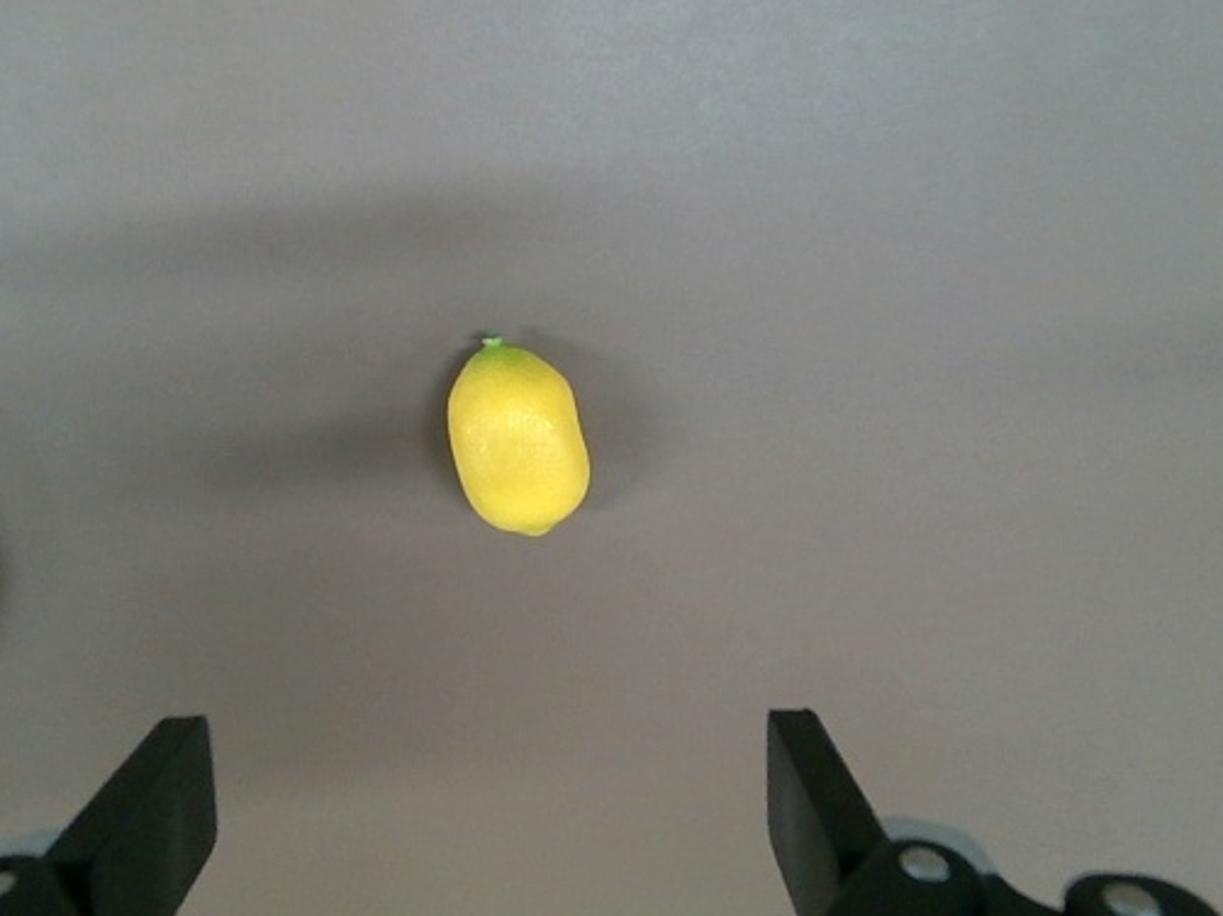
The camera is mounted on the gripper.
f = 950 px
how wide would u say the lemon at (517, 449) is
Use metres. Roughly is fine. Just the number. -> 0.06
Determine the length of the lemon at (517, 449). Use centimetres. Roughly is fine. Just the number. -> 9
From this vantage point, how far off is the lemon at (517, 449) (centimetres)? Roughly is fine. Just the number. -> 41
